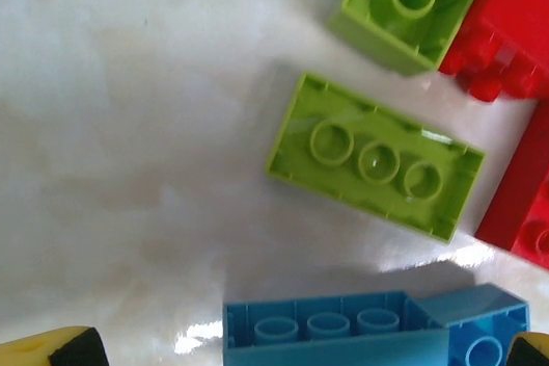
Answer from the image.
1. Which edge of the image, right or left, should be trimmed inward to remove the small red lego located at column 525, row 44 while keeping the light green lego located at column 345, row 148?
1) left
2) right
2)
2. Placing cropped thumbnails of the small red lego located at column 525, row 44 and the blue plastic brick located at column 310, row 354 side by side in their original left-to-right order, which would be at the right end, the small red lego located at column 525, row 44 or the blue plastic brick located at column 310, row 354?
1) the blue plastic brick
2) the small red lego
2)
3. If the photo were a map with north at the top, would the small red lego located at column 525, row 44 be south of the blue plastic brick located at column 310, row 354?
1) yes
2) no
2)
